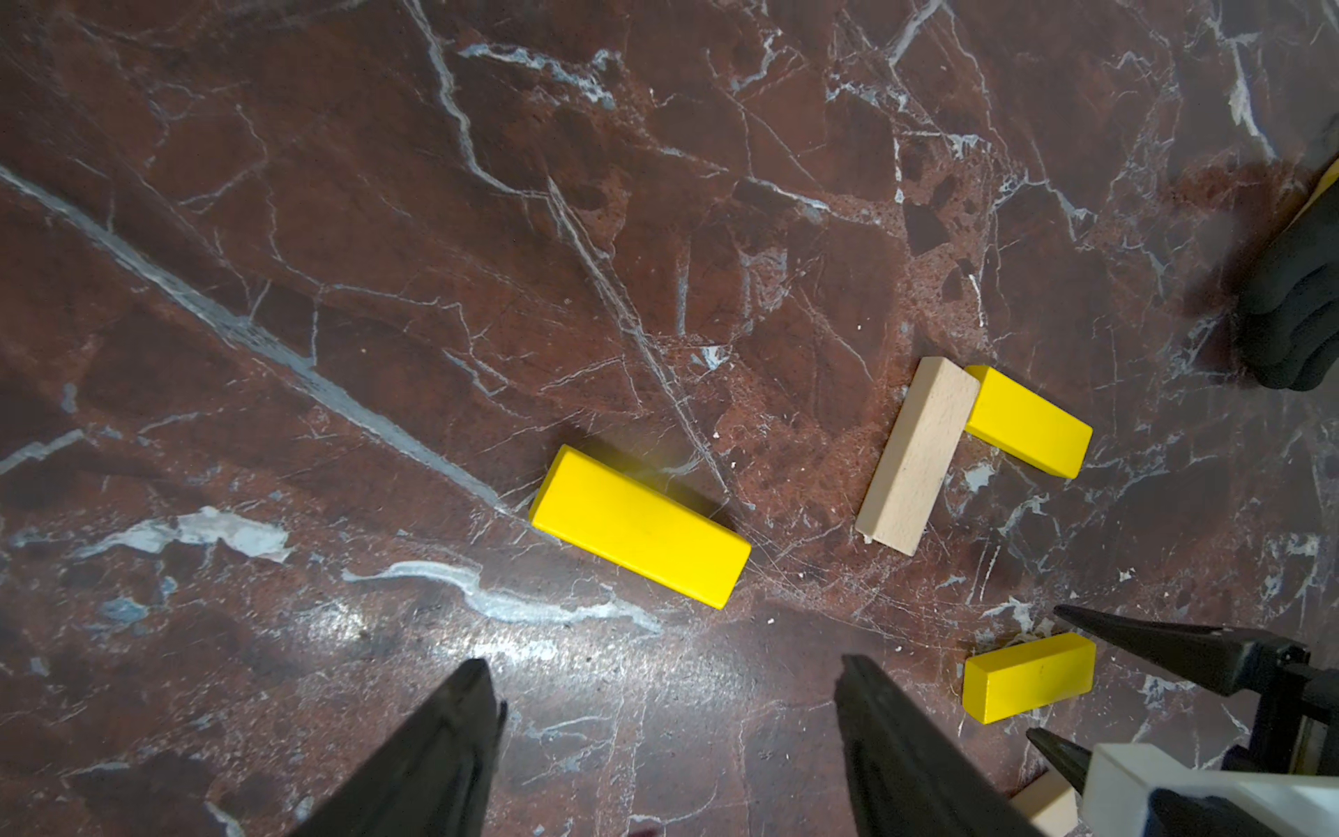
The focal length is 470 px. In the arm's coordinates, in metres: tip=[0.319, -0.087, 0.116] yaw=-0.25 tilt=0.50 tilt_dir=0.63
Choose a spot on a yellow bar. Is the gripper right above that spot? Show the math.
Yellow bar: at (597, 510)
Where the gripper would land: (589, 536)
Offset right in the picture ≈ 0.003 m
Offset up in the picture ≈ 0.010 m
Picture right, in the arm's axes = (cos(yaw), sin(yaw)) = (cos(-0.25), sin(-0.25)) = (0.969, -0.247)
Picture up, in the arm's axes = (-sin(yaw), cos(yaw)) = (0.247, 0.969)
Move = offset right × picture right + offset up × picture up = 0.003 × (0.969, -0.247) + 0.010 × (0.247, 0.969) = (0.005, 0.009) m
Goal = tip + move = (0.319, -0.087) + (0.005, 0.009) = (0.324, -0.078) m
Distance to move = √(0.005² + 0.009²) = 0.010 m
Lined up (within 0.02 m)? 0.010 < 0.02, so yes
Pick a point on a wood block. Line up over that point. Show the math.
Wood block: at (941, 393)
Where the gripper would land: (589, 536)
Offset right in the picture ≈ 0.172 m
Offset up in the picture ≈ 0.049 m
Picture right, in the arm's axes = (cos(yaw), sin(yaw)) = (cos(-0.25), sin(-0.25)) = (0.969, -0.247)
Picture up, in the arm's axes = (-sin(yaw), cos(yaw)) = (0.247, 0.969)
Move = offset right × picture right + offset up × picture up = 0.172 × (0.969, -0.247) + 0.049 × (0.247, 0.969) = (0.179, 0.005) m
Goal = tip + move = (0.319, -0.087) + (0.179, 0.005) = (0.498, -0.082) m
Distance to move = √(0.179² + 0.005²) = 0.179 m
Lined up already (within 0.02 m)? 0.179 ≥ 0.02, so no
